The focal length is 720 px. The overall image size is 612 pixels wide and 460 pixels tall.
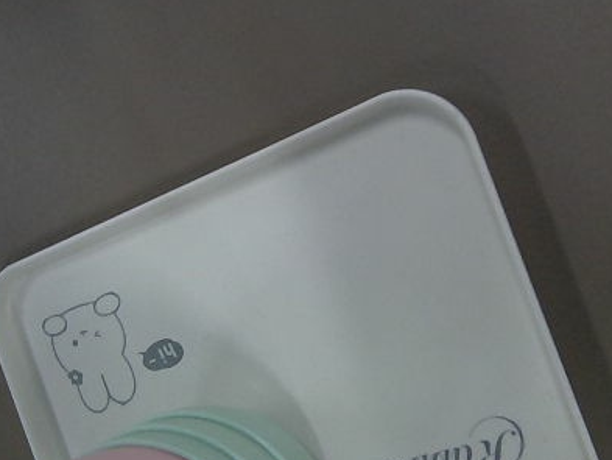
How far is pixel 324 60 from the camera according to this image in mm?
349

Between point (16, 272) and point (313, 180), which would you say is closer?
point (313, 180)

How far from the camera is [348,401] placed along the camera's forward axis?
1.182 feet

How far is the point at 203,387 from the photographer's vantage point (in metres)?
0.391

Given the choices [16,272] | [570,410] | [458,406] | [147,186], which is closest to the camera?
[570,410]

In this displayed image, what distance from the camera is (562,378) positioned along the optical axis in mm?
317

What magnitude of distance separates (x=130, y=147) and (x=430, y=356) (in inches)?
7.68

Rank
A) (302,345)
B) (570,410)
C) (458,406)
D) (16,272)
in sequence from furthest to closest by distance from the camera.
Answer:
(16,272), (302,345), (458,406), (570,410)

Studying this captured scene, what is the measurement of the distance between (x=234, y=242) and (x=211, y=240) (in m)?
0.014

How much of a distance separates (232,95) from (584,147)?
0.563 feet

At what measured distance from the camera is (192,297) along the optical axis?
0.388 meters

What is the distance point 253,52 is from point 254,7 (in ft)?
0.072

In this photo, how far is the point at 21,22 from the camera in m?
0.413

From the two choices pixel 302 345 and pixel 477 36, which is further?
pixel 302 345

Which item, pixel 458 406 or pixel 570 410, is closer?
pixel 570 410

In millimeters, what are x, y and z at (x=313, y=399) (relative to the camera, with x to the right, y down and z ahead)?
(4, 87, 367)

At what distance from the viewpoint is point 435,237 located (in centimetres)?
33.6

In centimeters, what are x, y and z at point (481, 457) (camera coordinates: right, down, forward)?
(8.3, 10.7, 33.8)

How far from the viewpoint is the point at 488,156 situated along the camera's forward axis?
32.5 centimetres

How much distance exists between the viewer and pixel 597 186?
12.17 inches

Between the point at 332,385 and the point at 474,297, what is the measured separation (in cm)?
8.5

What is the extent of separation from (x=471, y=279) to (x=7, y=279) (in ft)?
0.885

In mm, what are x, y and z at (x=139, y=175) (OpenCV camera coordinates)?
(-91, -30, 395)
